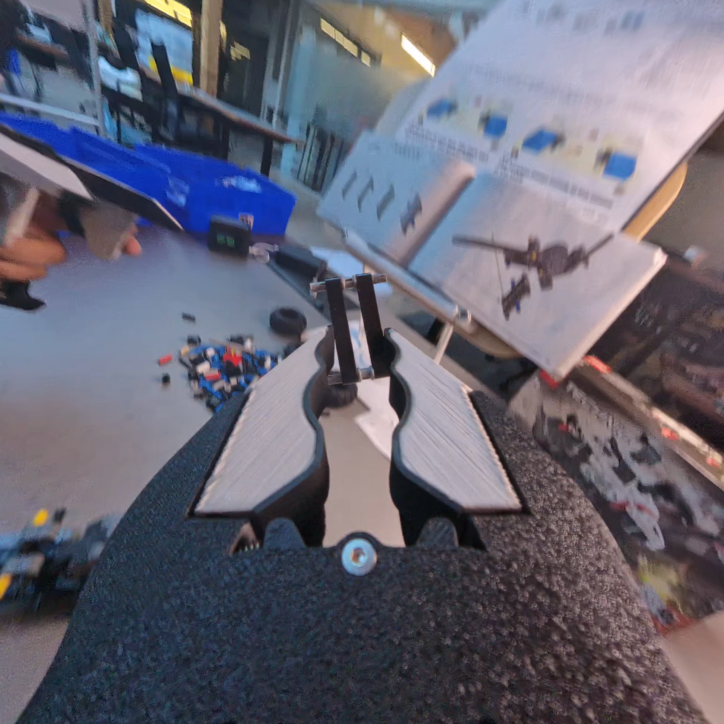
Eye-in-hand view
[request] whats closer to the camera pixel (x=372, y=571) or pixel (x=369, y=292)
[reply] pixel (x=372, y=571)
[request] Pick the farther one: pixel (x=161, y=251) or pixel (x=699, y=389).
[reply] pixel (x=699, y=389)
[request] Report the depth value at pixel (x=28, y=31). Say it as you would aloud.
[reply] one thousand eight hundred two millimetres
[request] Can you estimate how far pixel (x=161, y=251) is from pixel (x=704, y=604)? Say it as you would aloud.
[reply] eight hundred eleven millimetres
